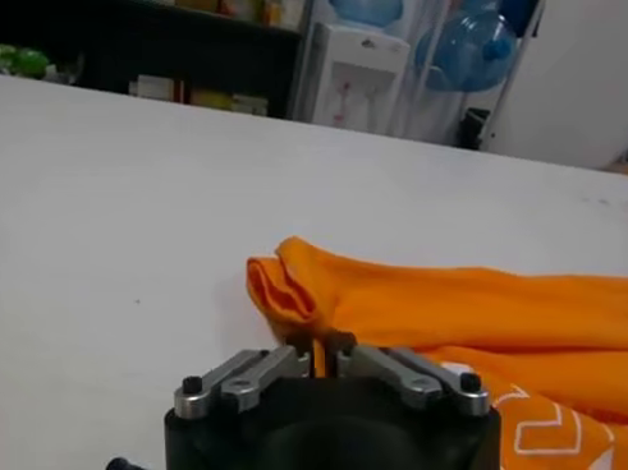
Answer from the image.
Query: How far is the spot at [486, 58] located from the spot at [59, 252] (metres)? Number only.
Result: 1.568
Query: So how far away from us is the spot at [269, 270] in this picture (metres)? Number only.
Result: 0.253
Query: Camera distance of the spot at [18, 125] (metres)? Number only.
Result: 0.374
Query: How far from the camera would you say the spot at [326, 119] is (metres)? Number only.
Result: 1.578
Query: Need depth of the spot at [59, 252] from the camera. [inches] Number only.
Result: 9.5
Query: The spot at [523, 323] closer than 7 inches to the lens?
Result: No.
